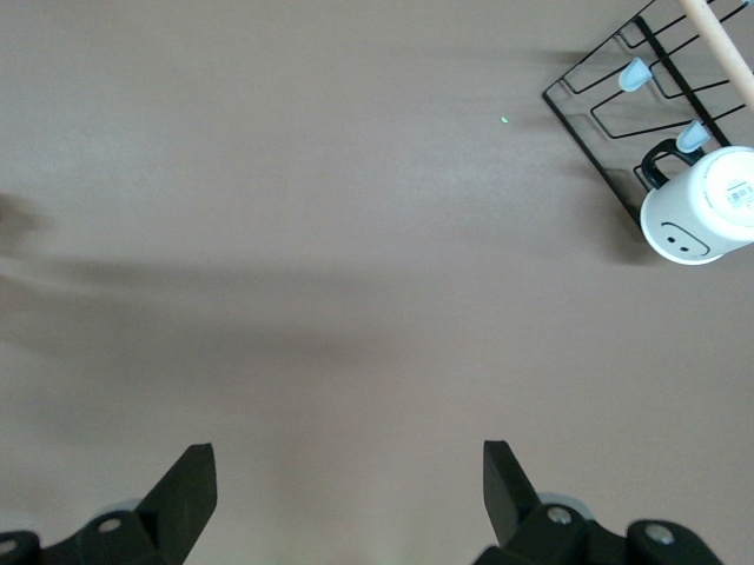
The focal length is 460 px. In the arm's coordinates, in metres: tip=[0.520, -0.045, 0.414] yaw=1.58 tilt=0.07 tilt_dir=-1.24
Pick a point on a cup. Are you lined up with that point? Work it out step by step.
Cup: pixel (698, 212)
Where the gripper would land: (391, 284)
Error right in the picture ≈ 0.275 m
Error up in the picture ≈ 0.084 m
Picture right, in the arm's axes = (cos(yaw), sin(yaw)) = (cos(1.58), sin(1.58)) = (-0.009, 1.000)
Picture up, in the arm's axes = (-sin(yaw), cos(yaw)) = (-1.000, -0.009)
Move = error right × picture right + error up × picture up = 0.275 × (-0.009, 1.000) + 0.084 × (-1.000, -0.009) = (-0.086, 0.274) m
New position = tip + move = (0.520, -0.045) + (-0.086, 0.274) = (0.434, 0.229) m
Distance to move = √((-0.086)² + 0.274²) = 0.287 m
Lined up (within 0.02 m)? 0.287 ≥ 0.02, so no
